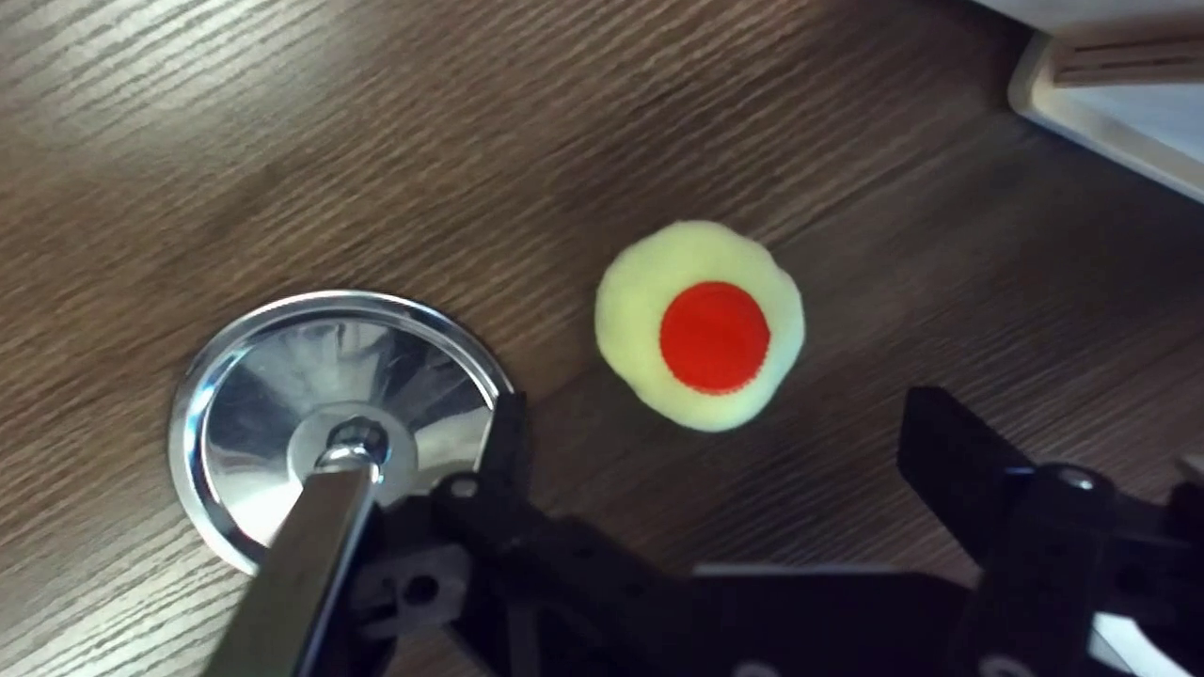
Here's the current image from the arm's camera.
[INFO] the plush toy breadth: 5.8 centimeters.
